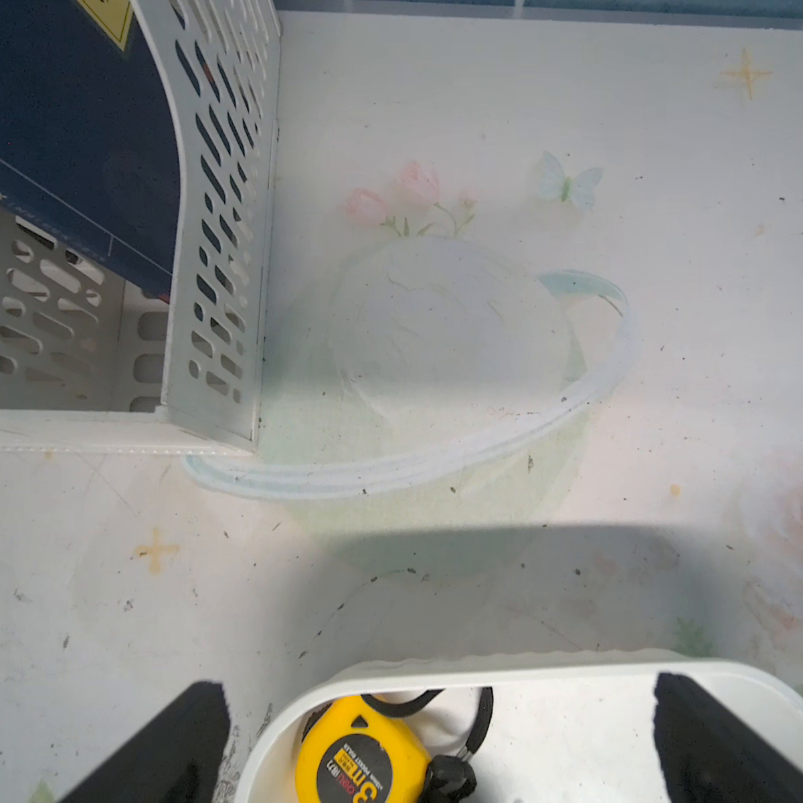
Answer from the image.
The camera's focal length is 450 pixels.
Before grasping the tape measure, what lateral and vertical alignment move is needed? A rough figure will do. 0.03 m to the left, 0.14 m down
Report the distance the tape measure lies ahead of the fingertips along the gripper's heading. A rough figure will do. 0.06 m
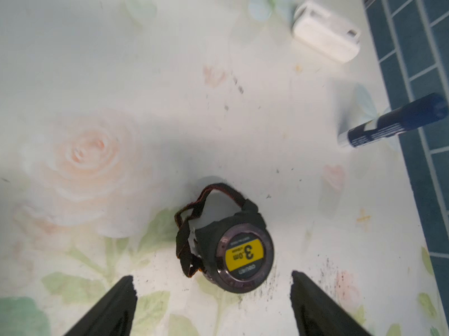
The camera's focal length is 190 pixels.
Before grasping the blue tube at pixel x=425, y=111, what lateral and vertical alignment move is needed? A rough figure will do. 0.21 m to the right, 0.06 m up
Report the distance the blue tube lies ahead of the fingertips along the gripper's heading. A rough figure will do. 0.13 m
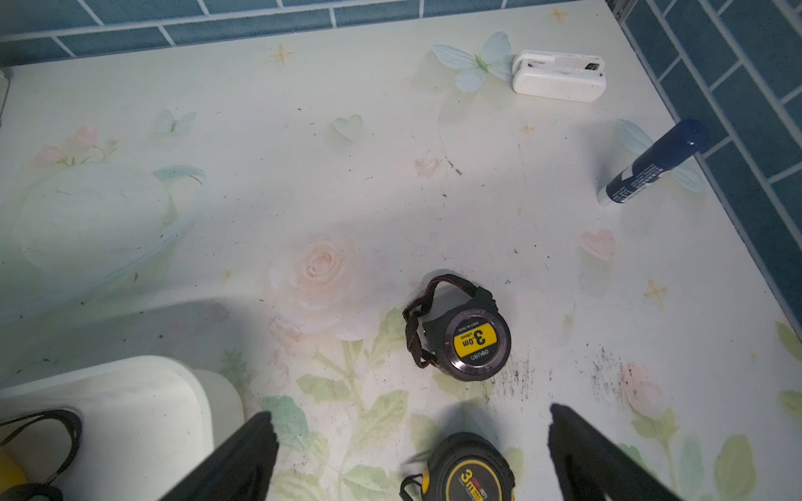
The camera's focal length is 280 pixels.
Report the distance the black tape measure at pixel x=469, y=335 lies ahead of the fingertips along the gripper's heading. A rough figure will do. 0.11 m
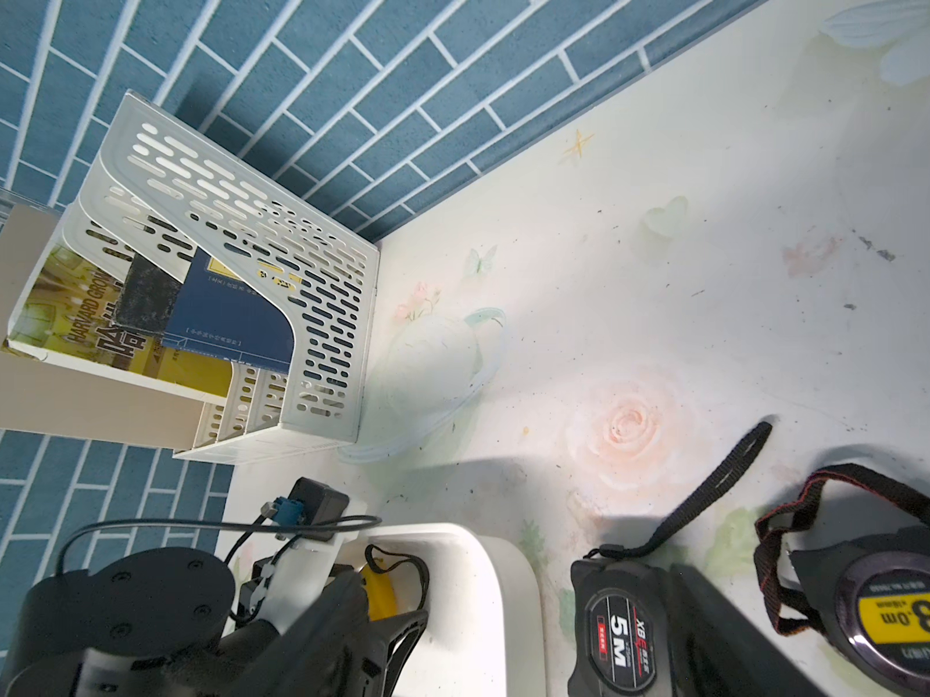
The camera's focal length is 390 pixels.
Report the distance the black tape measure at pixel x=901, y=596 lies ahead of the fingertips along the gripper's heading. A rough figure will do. 0.04 m
